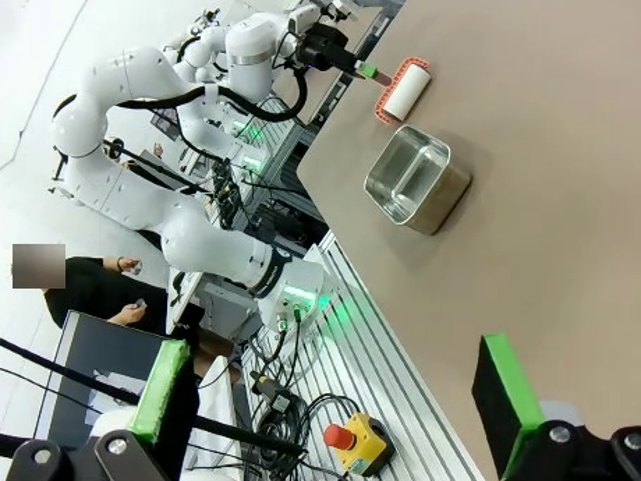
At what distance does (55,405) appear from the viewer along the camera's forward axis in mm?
1067

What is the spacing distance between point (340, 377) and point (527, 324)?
564 mm

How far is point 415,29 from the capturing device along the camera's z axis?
1.045 meters

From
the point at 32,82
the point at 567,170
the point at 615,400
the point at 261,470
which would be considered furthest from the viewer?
the point at 32,82

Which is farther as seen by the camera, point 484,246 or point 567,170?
point 484,246

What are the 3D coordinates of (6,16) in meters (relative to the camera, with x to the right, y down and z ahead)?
(-2.875, -1.985, 3.639)

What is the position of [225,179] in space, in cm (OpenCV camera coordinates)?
(-46.8, -29.7, 243.4)

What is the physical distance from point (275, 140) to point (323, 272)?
4.178ft

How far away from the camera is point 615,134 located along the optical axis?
18.62 inches

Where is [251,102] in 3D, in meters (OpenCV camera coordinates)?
(-0.149, -0.293, 1.044)

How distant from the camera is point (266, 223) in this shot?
107.38 inches

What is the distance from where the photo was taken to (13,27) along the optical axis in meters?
3.712

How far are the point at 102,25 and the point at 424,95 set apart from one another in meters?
4.024

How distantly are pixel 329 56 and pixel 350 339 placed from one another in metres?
0.570

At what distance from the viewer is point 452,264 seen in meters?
0.627

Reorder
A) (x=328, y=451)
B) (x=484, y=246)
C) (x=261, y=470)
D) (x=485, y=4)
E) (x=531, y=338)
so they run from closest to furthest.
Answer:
1. (x=531, y=338)
2. (x=484, y=246)
3. (x=485, y=4)
4. (x=328, y=451)
5. (x=261, y=470)

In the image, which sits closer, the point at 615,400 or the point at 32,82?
the point at 615,400

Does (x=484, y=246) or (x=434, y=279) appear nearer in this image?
(x=484, y=246)

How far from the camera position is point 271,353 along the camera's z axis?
1267 millimetres

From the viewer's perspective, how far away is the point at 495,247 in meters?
0.573

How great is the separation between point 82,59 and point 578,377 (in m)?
4.653

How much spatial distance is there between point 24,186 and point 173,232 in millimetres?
4186

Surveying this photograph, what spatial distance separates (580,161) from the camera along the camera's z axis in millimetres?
506
